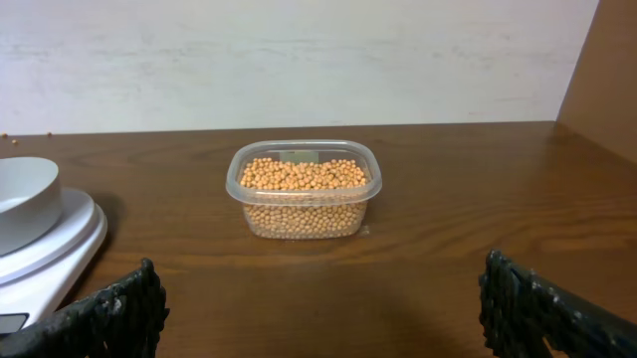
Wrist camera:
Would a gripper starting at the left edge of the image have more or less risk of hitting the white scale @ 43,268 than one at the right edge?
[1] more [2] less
1
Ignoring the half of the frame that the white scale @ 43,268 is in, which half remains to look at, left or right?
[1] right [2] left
1
